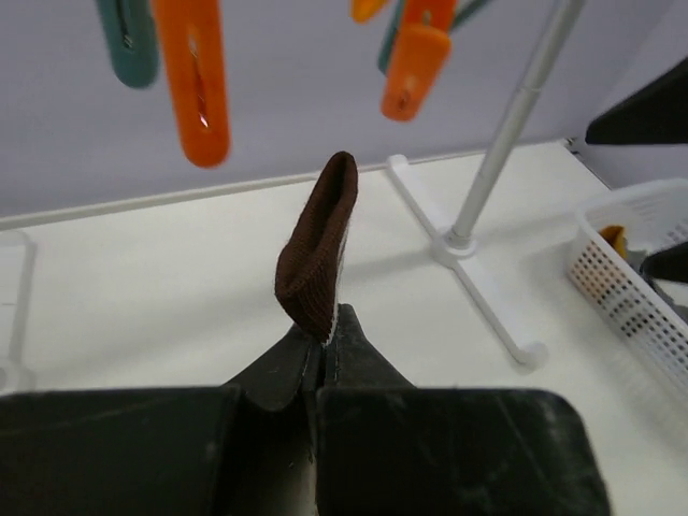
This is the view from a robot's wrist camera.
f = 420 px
1. Quick one: how much further out is the point at [123, 153] than the orange clip seen at [199, 81] in centimeters?
40.0cm
2. Could you check if the teal clip seen at [129, 38] is closer to the camera than 8cm? (Y/N)
N
3. I'd like the distance from the camera to the point at [27, 157]. Use centimeters.
47.3cm
4. From the camera, how far is the point at [477, 157] in centimeters?
74.2cm
5. how much behind the point at [291, 85] is the point at [567, 89]
Use centimeters.
19.8cm
6. Identify the one closer to the camera: the point at [607, 195] or the point at [433, 66].
the point at [433, 66]
